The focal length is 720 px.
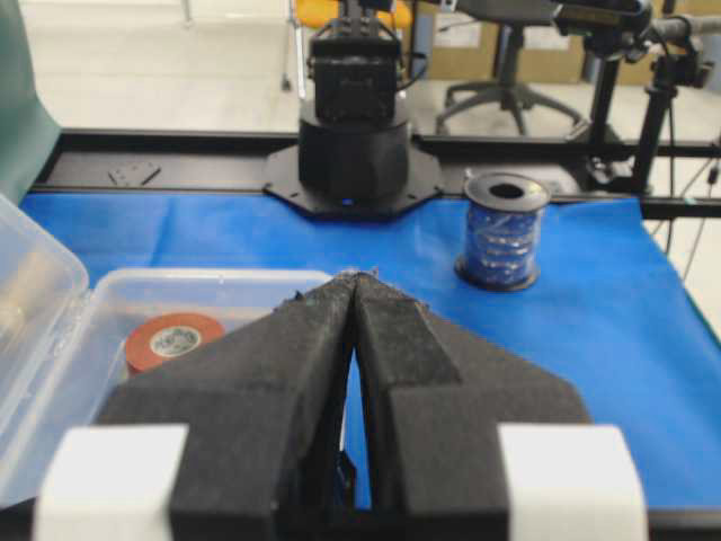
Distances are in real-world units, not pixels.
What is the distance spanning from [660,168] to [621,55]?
250 millimetres

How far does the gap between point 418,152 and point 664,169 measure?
1.101 feet

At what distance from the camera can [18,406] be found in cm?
40.8

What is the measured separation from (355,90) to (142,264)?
0.820ft

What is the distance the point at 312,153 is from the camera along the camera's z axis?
70.8cm

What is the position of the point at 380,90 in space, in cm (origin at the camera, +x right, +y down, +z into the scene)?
(3.1, -16.4, 67.2)

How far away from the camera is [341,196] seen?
71.0cm

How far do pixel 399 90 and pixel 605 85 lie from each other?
0.968 ft

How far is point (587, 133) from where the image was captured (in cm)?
90.3

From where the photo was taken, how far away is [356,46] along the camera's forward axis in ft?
2.160

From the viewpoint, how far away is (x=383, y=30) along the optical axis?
68.2 cm

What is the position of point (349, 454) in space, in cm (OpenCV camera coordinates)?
(0.1, 11.6, 43.9)

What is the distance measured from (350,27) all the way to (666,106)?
0.361 metres

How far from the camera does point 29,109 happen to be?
0.769 m

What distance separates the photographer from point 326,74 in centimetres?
65.7

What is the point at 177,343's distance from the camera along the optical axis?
17.03 inches

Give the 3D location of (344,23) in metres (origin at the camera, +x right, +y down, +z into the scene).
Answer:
(-0.003, -0.231, 0.681)

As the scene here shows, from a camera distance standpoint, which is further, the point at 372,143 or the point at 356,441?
the point at 372,143

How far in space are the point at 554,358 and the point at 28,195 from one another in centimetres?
53.4
